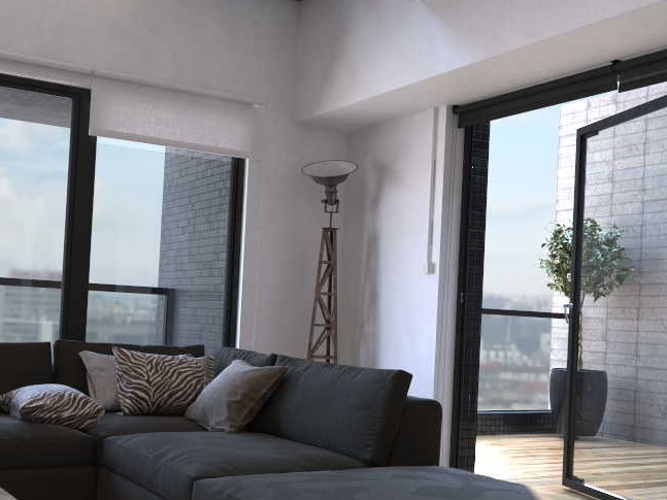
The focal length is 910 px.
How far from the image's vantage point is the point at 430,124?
5085 mm

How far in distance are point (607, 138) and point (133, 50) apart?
265 centimetres

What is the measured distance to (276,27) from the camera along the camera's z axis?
5.59 metres

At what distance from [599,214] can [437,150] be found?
0.96m

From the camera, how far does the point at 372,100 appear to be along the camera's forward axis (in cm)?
496

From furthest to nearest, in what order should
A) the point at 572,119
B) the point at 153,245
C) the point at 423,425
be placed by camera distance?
the point at 572,119
the point at 153,245
the point at 423,425

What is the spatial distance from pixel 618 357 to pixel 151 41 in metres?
3.06

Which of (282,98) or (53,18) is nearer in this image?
(53,18)

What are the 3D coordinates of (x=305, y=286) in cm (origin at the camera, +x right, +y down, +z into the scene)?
(-17, 22, 561)

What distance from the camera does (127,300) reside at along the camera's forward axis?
5.11m

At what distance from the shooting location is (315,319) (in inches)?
222

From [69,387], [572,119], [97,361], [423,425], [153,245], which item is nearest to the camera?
[423,425]

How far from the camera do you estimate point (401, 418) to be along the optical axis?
3.28m

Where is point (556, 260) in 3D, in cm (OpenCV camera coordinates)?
(209, 10, 859)

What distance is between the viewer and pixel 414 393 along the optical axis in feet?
16.4

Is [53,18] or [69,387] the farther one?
[53,18]

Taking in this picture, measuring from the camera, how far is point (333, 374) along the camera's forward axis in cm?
361

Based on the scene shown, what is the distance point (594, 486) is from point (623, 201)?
60.1 inches

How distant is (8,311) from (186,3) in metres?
1.99

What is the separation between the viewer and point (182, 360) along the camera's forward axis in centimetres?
434

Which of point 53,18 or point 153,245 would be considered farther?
point 153,245

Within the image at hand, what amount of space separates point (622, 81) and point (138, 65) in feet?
8.52

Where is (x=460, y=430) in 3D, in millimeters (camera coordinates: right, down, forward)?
(691, 984, 4938)
